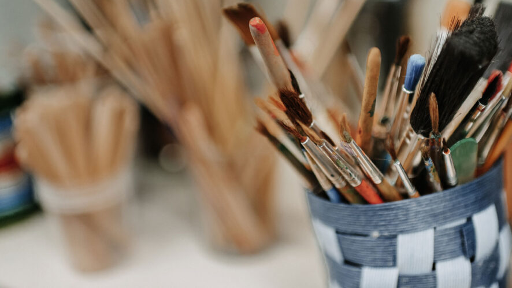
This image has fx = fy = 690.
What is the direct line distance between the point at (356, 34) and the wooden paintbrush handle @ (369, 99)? 31.3 cm.
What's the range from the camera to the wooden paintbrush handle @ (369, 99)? 38.4 cm.
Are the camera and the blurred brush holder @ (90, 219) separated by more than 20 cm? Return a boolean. True
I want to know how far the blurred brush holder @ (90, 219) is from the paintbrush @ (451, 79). 33.6 cm.
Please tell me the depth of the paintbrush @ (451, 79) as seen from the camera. 35.9 cm.
